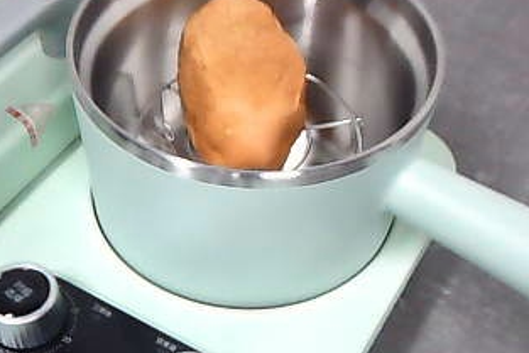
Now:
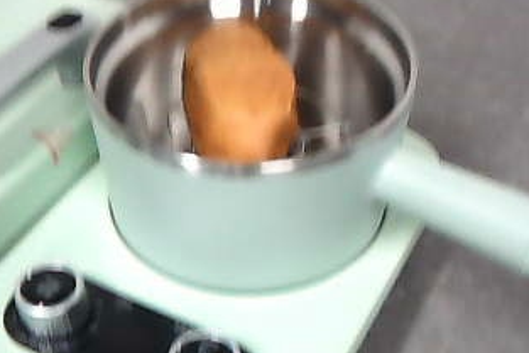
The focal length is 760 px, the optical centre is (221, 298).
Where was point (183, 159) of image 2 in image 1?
[174, 160]
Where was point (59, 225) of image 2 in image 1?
[35, 216]
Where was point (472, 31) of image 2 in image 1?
[494, 10]
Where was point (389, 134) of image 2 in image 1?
[408, 141]
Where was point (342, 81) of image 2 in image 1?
[358, 71]
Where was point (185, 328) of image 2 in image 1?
[168, 346]
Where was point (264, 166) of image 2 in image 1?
[266, 174]
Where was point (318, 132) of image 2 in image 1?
[327, 128]
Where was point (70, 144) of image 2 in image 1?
[50, 123]
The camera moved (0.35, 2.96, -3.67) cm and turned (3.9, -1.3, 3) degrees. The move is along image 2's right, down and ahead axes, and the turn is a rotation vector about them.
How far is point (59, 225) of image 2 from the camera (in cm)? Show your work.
In image 1: (35, 216)
Lens distortion: small
Corrected for the turn = (35, 216) rotated by (-3.9, 1.3, -3) degrees = (51, 278)
Parallax in y = 278 - 225 = 53 px
Pixels from centre = 278 - 298 = -20 px
Depth = (focal length × move down - pixels from centre × move ahead) / parallax = (760 × 2.96 - (-20) × (-3.67)) / 53 = (2249.6 - 73.4) / 53 = 2176.2 / 53 = 41.1 cm
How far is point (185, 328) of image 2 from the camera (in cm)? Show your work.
In image 1: (168, 346)
Lens distortion: small
Corrected for the turn = (168, 346) rotated by (-3.9, 1.3, -3) degrees = (189, 400)
Parallax in y = 400 - 328 = 72 px
Pixels from centre = 400 - 298 = 102 px
Depth = (focal length × move down - pixels from centre × move ahead) / parallax = (760 × 2.96 - 102 × (-3.67)) / 72 = (2249.6 - (-374.34)) / 72 = 2623.94 / 72 = 36.4 cm
